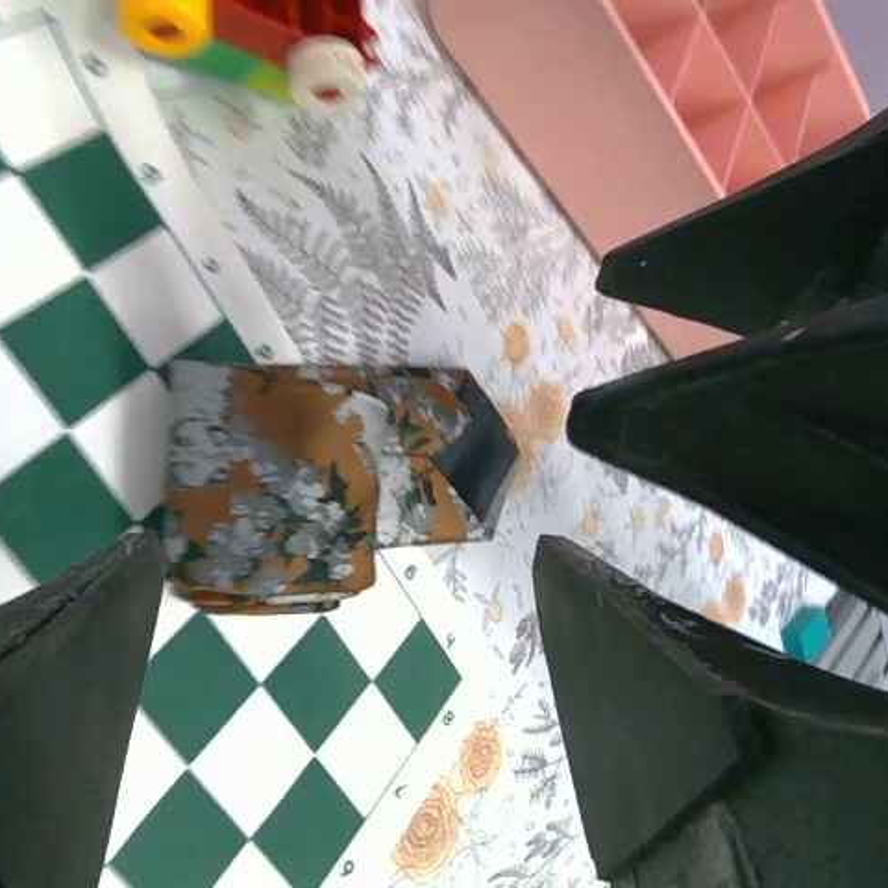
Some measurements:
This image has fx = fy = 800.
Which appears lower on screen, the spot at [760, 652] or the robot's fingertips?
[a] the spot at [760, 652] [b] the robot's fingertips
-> a
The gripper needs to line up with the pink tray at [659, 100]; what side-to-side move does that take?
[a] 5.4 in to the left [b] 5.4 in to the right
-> b
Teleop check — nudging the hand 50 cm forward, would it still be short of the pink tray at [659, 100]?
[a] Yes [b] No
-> b
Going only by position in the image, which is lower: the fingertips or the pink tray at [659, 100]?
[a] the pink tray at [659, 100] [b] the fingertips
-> b
